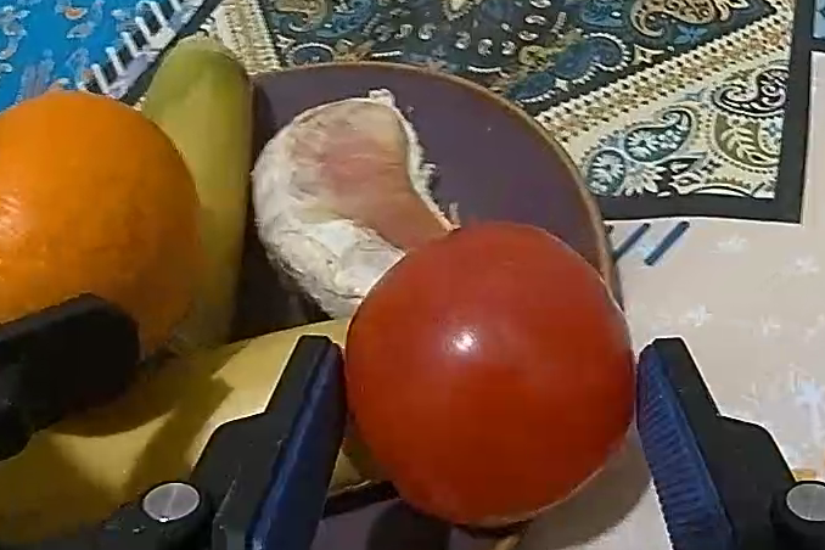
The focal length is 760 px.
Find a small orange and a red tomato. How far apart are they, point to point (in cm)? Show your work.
Small orange: at (65, 197), depth ≈ 11.3 cm
Red tomato: at (490, 368), depth ≈ 10.5 cm
Offset in the image plane ≈ 7.5 cm
Depth offset = 11.3 - 10.5 = 0.8 cm
Distance = sqrt(offset in the image plane^2 + depth offset^2) = sqrt(7.5^2 + 0.8^2) = 7.5 cm
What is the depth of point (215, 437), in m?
0.090
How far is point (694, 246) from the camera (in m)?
0.173
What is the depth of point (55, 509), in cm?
12.2
